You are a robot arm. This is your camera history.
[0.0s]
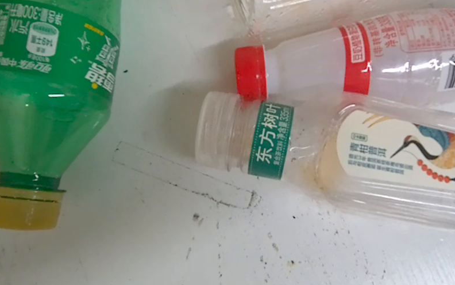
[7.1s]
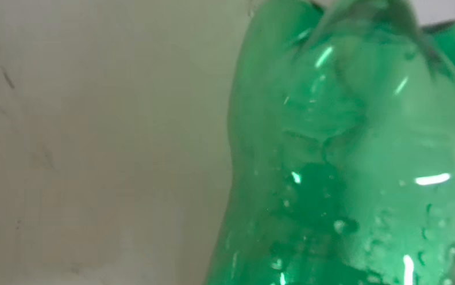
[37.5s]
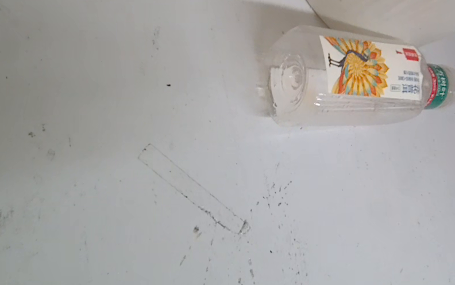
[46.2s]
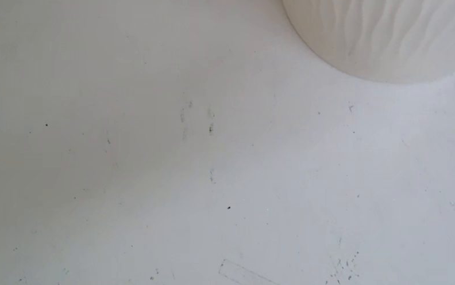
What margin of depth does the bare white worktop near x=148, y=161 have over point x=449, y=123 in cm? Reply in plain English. 5.5 cm, approximately.
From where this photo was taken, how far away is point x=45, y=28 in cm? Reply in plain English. 41.9 cm from the camera.
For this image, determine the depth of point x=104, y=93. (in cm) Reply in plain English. Roughly 38.7 cm from the viewpoint.
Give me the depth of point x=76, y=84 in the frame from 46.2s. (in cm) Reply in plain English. About 39.5 cm.
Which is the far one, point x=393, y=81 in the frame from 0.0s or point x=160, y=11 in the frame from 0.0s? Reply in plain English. Point x=160, y=11 in the frame from 0.0s lies farther out.
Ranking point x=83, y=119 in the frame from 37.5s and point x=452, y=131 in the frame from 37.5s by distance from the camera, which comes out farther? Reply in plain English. I'd go with point x=452, y=131 in the frame from 37.5s.
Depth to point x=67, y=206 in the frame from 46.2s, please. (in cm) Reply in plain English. That's 36.8 cm.
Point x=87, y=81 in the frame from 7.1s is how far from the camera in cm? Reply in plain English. 11.7 cm, roughly.
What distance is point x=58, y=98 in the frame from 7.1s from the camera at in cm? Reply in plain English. Depth: 11.7 cm.
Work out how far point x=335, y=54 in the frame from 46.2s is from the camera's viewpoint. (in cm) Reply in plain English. Estimated at 31.7 cm.
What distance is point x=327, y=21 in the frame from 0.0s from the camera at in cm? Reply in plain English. Depth: 22.0 cm.
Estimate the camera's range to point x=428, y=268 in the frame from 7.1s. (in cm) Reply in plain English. 6.9 cm.
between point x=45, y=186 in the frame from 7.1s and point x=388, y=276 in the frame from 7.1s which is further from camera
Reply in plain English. Point x=45, y=186 in the frame from 7.1s is farther.
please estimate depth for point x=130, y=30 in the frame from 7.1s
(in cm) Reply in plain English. Depth: 11.4 cm.
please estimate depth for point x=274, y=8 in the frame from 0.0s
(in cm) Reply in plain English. Point x=274, y=8 in the frame from 0.0s sits about 20.3 cm away.
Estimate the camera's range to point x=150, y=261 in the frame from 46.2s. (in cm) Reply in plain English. Looks like 34.0 cm.
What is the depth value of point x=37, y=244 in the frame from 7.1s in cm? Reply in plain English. Looks like 12.4 cm.
